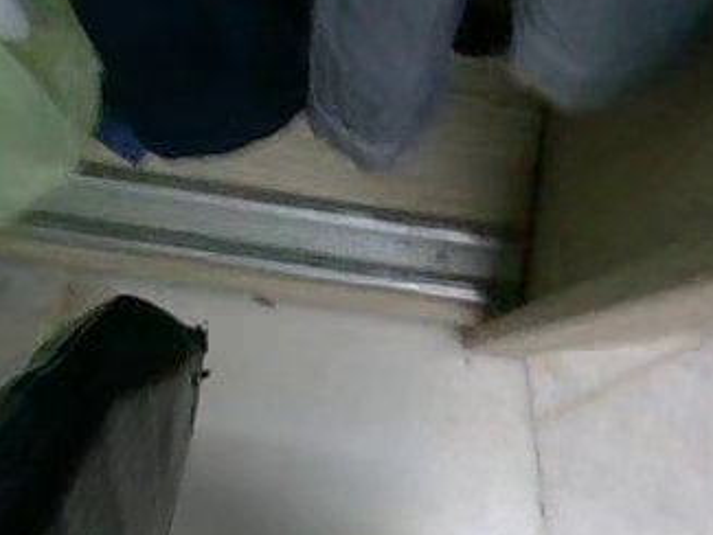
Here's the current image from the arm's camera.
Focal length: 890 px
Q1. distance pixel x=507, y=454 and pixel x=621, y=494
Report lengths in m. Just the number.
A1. 0.093

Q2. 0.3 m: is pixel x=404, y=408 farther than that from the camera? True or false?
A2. True.

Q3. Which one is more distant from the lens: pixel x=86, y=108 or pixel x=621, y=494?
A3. pixel x=621, y=494

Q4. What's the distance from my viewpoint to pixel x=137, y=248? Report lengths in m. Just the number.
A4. 0.593

